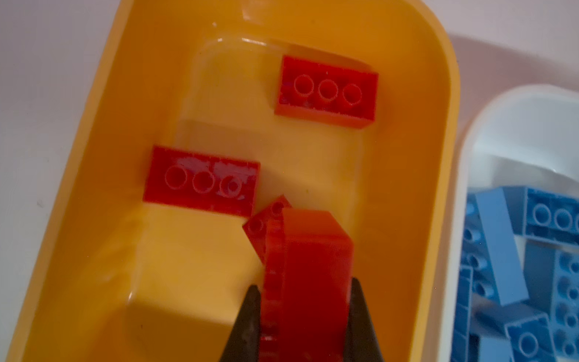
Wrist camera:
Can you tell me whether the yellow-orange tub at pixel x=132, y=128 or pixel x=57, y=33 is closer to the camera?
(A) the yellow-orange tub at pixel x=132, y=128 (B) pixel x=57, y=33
A
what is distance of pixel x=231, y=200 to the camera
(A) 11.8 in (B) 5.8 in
B
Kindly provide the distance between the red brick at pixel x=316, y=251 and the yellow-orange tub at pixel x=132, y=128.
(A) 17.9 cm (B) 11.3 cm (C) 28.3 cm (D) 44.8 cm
B
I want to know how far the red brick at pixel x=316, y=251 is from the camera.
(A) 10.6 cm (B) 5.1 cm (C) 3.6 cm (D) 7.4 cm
D
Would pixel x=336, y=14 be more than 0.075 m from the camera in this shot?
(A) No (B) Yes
B
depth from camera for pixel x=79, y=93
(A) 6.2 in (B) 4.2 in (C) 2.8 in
A
